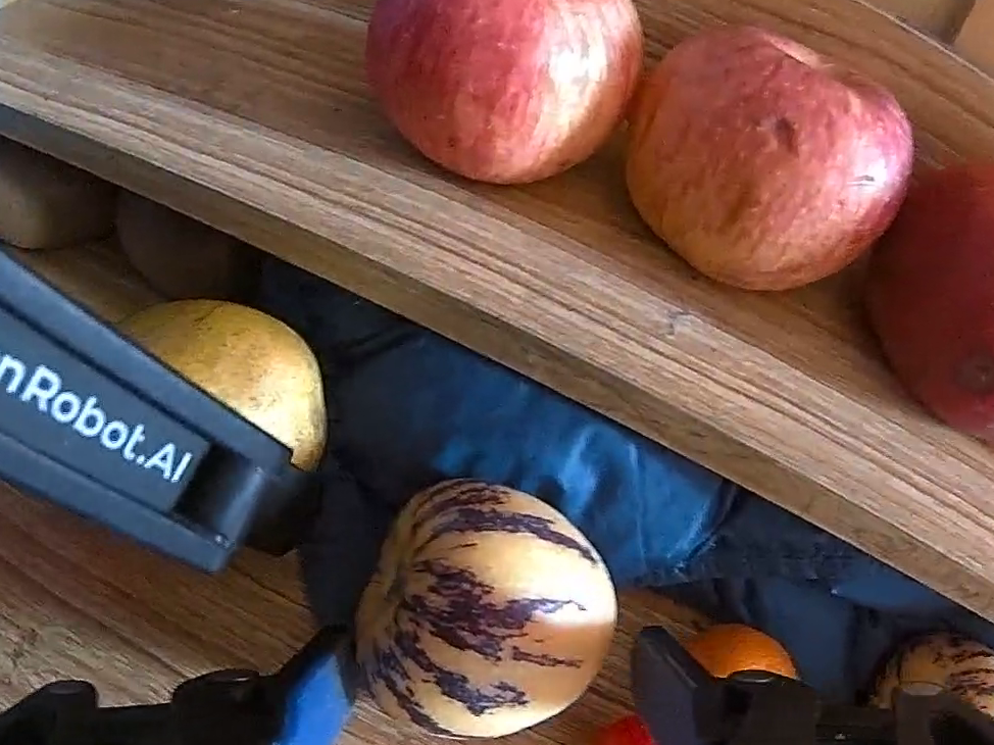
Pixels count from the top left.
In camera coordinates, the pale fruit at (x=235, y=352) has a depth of six inches.
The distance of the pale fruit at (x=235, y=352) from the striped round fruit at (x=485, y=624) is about three inches.
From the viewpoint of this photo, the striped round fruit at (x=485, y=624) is five inches away.
